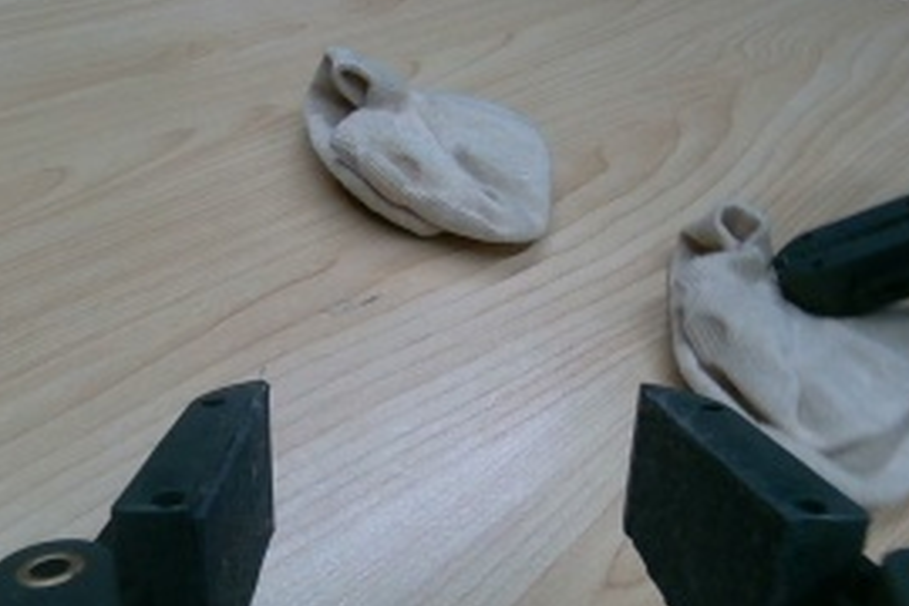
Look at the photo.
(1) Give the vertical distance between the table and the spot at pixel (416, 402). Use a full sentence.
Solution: Measured up from the table, the spot at pixel (416, 402) is at 0.0 centimetres.
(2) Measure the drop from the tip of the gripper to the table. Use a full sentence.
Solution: To bring its tips level with the table, the hand must descend 6.2 centimetres.
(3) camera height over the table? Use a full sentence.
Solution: The camera is 15.2 centimetres above the table.
